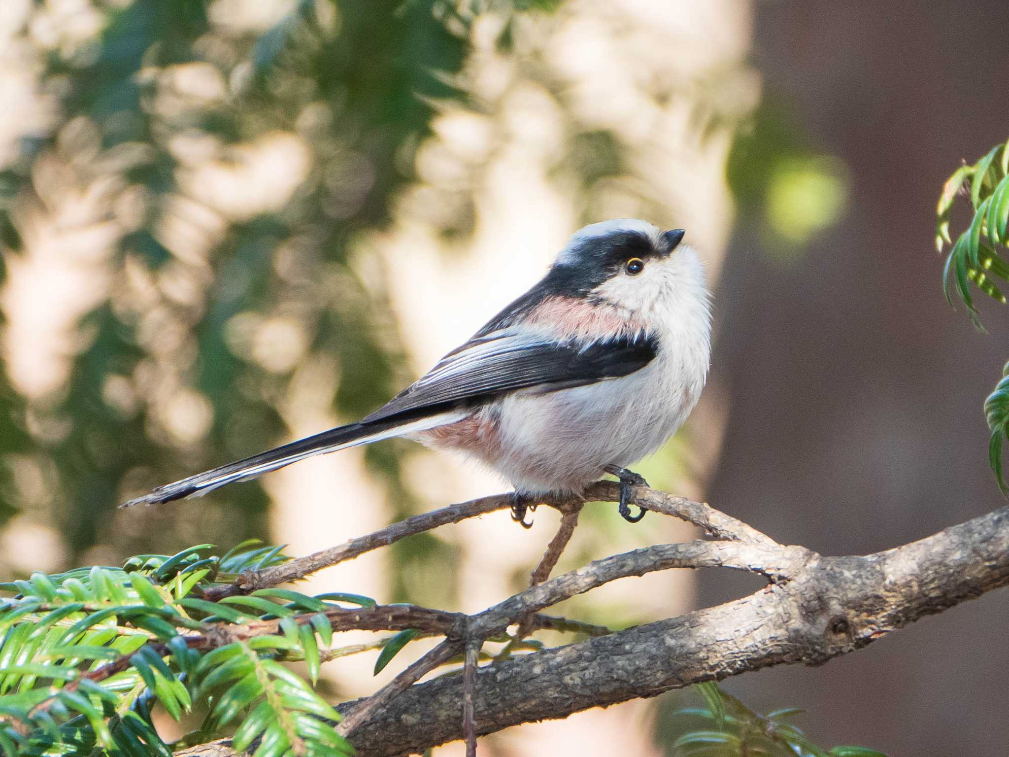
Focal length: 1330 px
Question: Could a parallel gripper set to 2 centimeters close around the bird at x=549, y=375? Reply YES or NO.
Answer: NO.

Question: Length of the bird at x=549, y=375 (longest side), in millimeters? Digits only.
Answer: 144

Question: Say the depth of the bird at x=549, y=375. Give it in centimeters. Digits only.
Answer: 31.4

